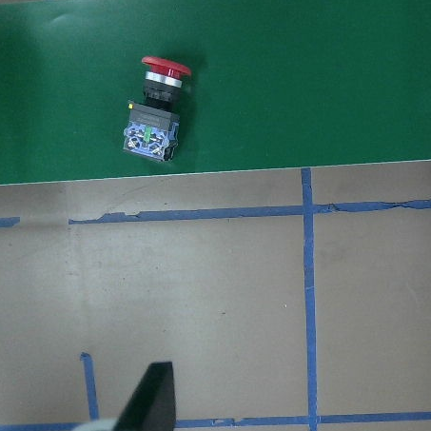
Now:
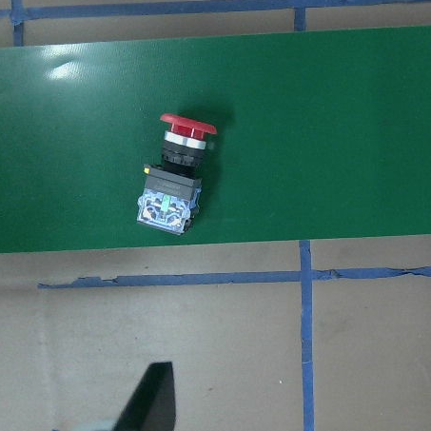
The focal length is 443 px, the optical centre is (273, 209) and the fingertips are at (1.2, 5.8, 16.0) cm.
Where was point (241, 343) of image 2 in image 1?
[250, 271]
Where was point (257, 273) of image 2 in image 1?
[264, 208]
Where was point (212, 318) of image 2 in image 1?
[224, 248]
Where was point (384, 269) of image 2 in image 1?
[378, 203]
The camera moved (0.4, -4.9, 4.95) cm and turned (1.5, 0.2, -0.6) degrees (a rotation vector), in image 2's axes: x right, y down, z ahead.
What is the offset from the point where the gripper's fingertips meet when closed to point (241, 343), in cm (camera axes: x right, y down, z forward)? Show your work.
Match in image 1: (250, 271)
Lens distortion: small
Without the rotation = (250, 271) rotated by (-1.5, -0.2, 0.6) degrees = (248, 283)
Disparity in y = 283 − 343 = -60 px
Pixels from centre = 283 − 209 = 74 px
Depth = (focal length × move down − pixels from centre × move ahead) ÷ disparity = (443 × (-4.9) − 74 × 4.95) ÷ (-60) = (-2170.7 − 366.3) ÷ (-60) = -2537 ÷ (-60) = 42.3 cm
Right of the camera = (x − centre x) × depth ÷ focal length = (241 − 273) × 42.3 ÷ 443 = -3.1 cm
Down from the camera = (y − centre y) × depth ÷ focal length = (343 − 209) × 42.3 ÷ 443 = 12.8 cm
Offset = (right, down, depth) − fingertips = (-3.1, 12.8, 42.3) − (1.2, 5.8, 16.0) = (-4.3, 7.0, 26.3) cm
Would closing now pinch that exact spot? no
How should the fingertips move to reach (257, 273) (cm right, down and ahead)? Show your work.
Match in image 1: (264, 208)
Lens distortion: small
Without the rotation = (264, 208) rotated by (-1.5, -0.2, 0.6) degrees = (262, 219)
Disparity in y = 219 − 273 = -54 px
Pixels from centre = 219 − 209 = 10 px
Depth = (focal length × move down − pixels from centre × move ahead) ÷ disparity = (443 × (-4.9) − 10 × 4.95) ÷ (-54) = (-2170.7 − 49.5) ÷ (-54) = -2220.2 ÷ (-54) = 41.1 cm
Right of the camera = (x − centre x) × depth ÷ focal length = (257 − 273) × 41.1 ÷ 443 = -1.5 cm
Down from the camera = (y − centre y) × depth ÷ focal length = (273 − 209) × 41.1 ÷ 443 = 5.9 cm
Offset = (right, down, depth) − fingertips = (-1.5, 5.9, 41.1) − (1.2, 5.8, 16.0) = (-2.7, 0.1, 25.1) cm
Would closing now pinch that exact spot? no
